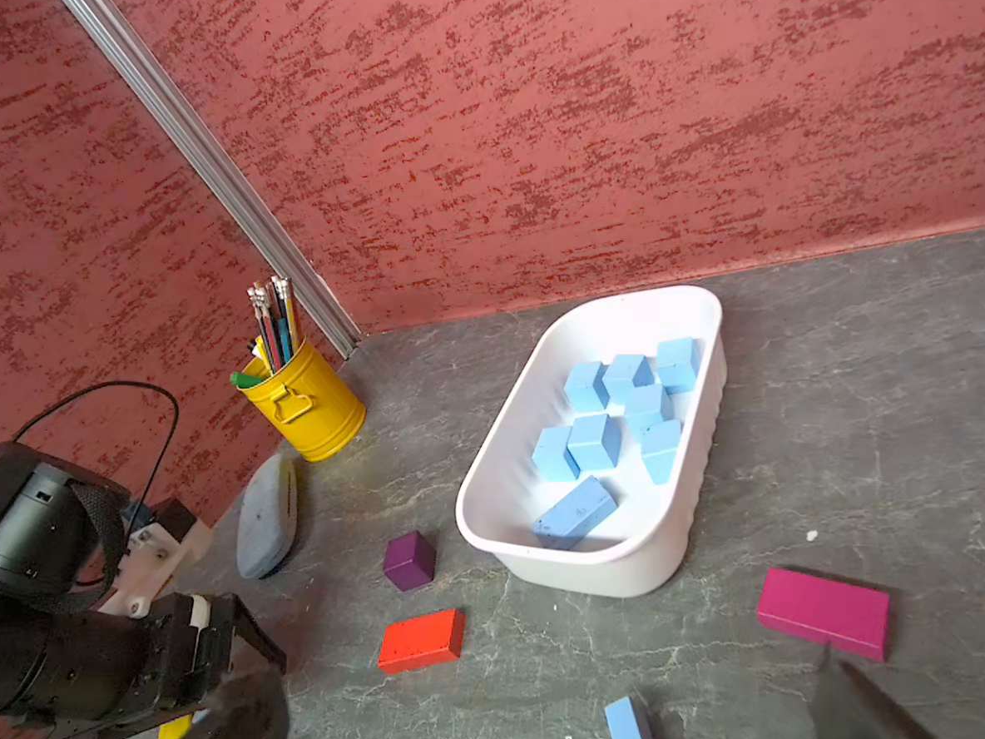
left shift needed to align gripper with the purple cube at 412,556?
yep
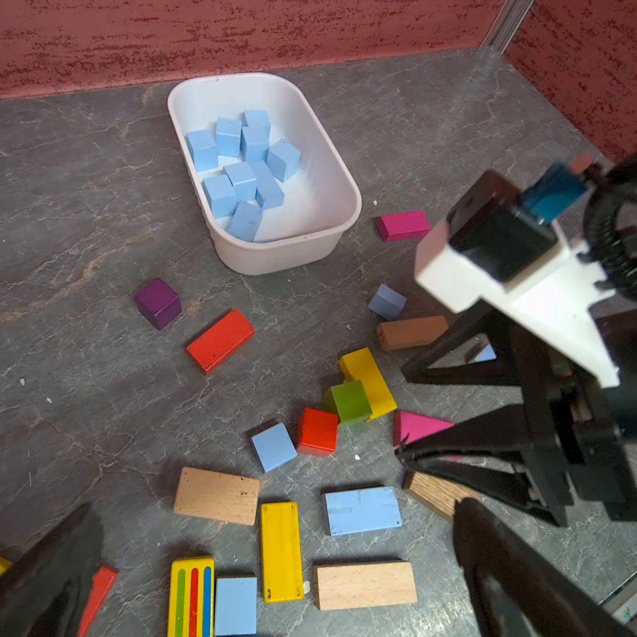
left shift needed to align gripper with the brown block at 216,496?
yep
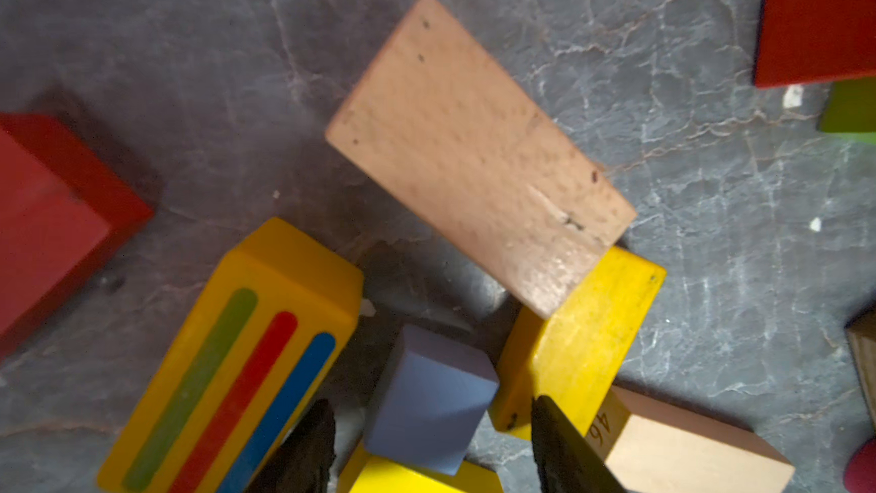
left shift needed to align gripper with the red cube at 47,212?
yep
